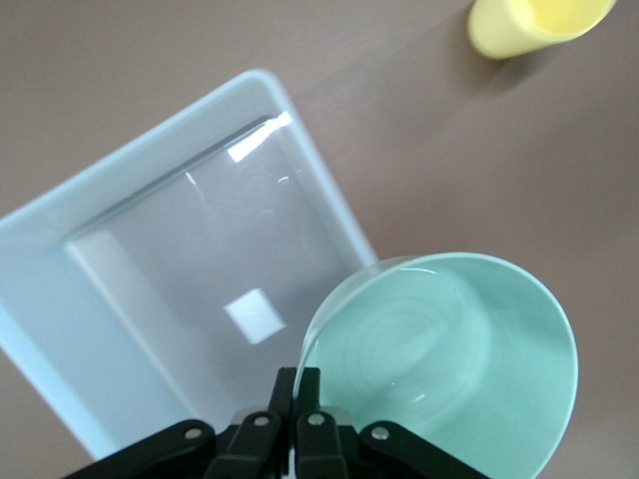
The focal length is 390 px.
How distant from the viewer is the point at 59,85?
1.034 ft

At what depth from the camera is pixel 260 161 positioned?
1.098ft

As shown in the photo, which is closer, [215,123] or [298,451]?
[298,451]

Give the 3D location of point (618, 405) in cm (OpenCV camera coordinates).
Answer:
(30.1, 16.5, 39.0)

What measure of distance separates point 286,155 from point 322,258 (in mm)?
98

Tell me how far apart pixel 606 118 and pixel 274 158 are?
0.291m

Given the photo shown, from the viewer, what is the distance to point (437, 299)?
0.204 meters

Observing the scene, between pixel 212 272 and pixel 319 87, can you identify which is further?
pixel 212 272

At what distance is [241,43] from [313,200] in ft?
0.461

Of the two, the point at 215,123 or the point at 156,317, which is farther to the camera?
the point at 156,317

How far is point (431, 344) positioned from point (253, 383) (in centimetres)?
22.6

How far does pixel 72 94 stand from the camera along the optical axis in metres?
0.317

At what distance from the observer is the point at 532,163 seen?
1.117 ft

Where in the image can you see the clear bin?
(40, 299)

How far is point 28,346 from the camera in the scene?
272 millimetres

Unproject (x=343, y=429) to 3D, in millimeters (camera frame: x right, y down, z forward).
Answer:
(7, 58, 121)

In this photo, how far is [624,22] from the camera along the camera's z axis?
1.043 feet

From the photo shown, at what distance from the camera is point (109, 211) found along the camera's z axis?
339 mm
